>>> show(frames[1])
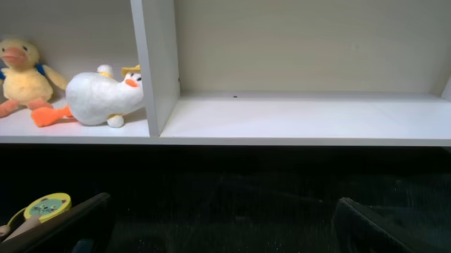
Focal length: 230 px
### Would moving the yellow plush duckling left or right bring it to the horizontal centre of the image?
right

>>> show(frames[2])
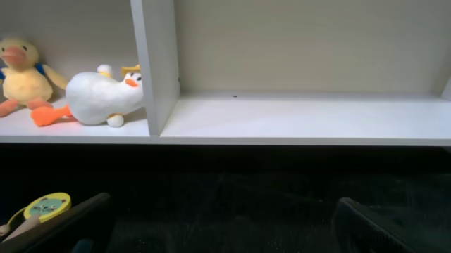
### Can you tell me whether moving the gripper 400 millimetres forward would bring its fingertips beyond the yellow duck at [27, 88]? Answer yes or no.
yes

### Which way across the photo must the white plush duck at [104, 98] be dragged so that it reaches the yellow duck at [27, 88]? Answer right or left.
left

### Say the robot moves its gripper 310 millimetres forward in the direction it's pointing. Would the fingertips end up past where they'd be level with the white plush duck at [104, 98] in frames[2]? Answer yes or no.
yes

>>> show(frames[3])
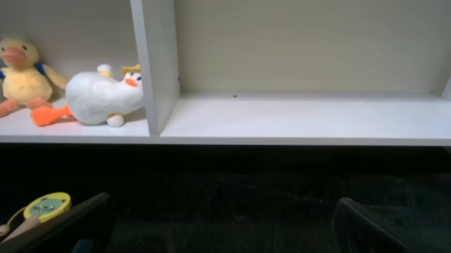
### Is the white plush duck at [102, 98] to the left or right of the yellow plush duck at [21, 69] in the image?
right

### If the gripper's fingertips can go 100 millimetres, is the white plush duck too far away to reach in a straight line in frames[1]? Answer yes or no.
yes

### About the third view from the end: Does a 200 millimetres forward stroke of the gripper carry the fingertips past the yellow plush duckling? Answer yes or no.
no

